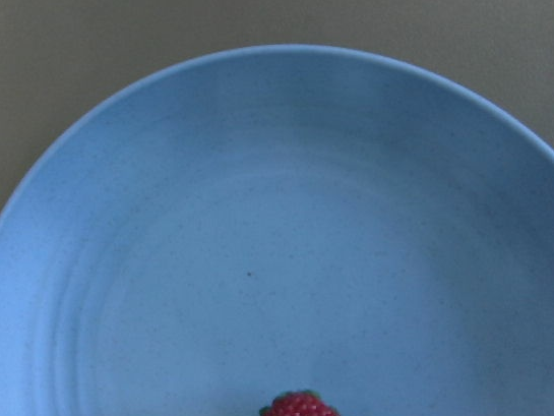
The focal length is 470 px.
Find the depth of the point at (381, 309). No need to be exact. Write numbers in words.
seven inches
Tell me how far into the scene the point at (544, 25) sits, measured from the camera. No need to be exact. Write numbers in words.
six inches
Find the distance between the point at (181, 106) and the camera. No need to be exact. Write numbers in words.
six inches
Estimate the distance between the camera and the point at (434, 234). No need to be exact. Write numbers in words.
six inches
